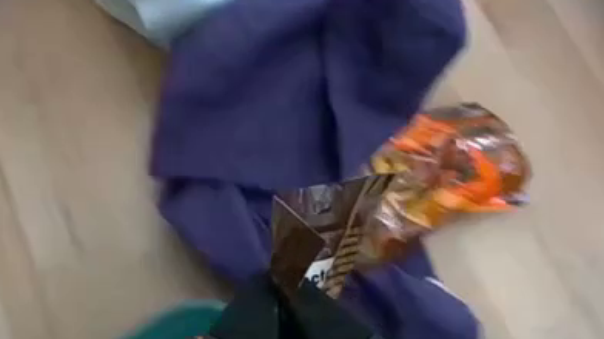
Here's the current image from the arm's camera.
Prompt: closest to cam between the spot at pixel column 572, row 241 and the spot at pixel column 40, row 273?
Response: the spot at pixel column 40, row 273

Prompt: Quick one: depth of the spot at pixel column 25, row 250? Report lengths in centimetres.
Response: 26.9 cm

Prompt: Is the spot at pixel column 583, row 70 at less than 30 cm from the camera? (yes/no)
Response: no

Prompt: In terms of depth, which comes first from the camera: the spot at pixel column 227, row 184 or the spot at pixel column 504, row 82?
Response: the spot at pixel column 227, row 184

